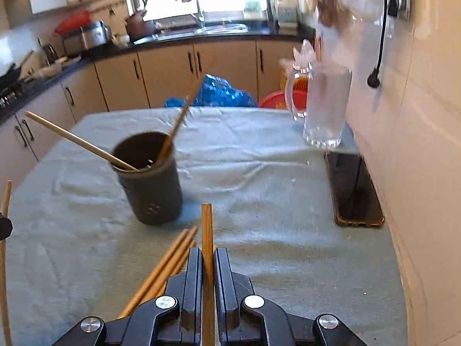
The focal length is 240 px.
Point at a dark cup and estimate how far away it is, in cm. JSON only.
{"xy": [152, 189], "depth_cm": 27.7}
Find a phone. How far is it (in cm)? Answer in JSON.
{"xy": [354, 196], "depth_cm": 30.8}
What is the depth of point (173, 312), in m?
0.074
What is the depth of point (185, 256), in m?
0.283
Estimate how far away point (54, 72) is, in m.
1.129
